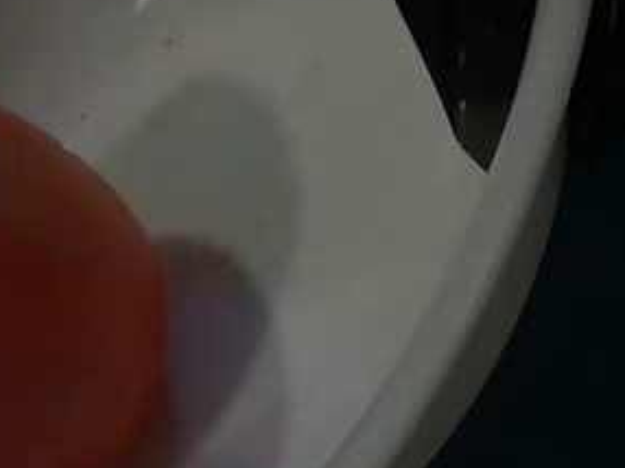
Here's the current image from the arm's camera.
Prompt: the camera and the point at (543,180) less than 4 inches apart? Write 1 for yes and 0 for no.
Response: 1

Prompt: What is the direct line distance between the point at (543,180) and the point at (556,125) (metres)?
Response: roughly 0.004 metres

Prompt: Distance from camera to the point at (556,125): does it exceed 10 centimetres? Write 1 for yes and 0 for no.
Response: 0

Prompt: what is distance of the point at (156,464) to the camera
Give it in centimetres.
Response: roughly 12.6 centimetres

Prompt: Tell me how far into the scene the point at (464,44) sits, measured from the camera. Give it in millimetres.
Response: roughly 69 millimetres

